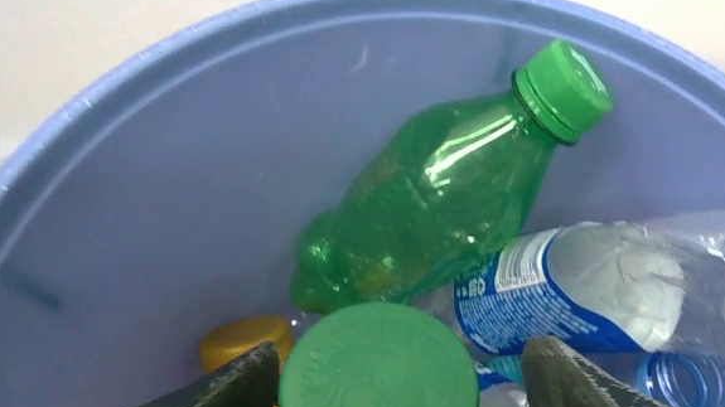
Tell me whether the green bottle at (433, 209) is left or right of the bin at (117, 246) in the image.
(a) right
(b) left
(a) right
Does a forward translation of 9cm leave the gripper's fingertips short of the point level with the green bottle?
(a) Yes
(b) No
(b) No
